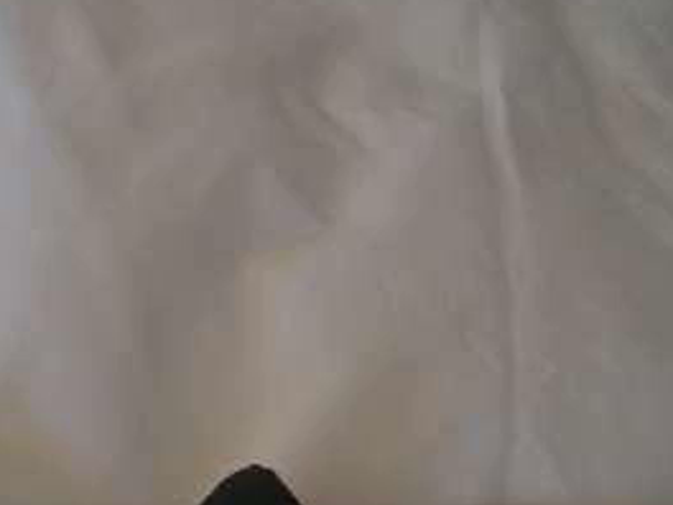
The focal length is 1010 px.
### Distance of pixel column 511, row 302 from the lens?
33.0 cm

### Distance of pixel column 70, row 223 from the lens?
26.5 cm

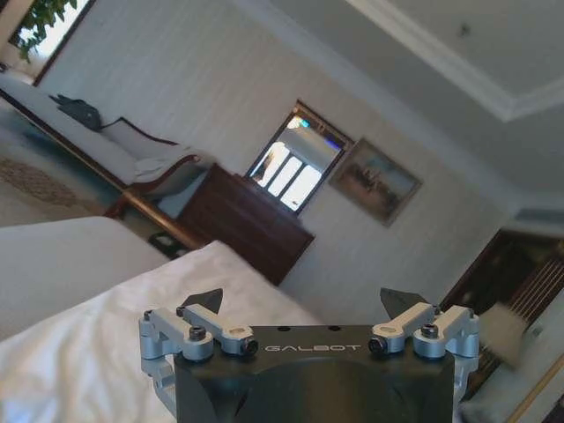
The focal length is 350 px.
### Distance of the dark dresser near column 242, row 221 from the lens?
322.6 cm

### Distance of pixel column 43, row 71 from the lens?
361.0 cm

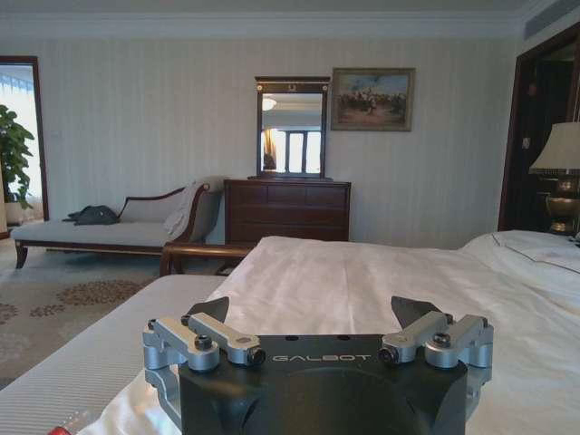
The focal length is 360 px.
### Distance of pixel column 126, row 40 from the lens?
360.1 cm

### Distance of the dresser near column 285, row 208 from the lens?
327.9 cm

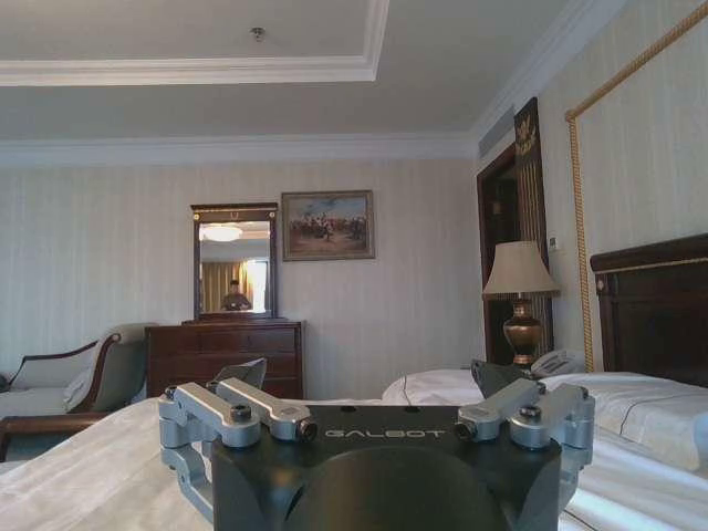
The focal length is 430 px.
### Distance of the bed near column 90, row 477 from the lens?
96.8 cm

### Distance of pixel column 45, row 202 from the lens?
370.8 cm

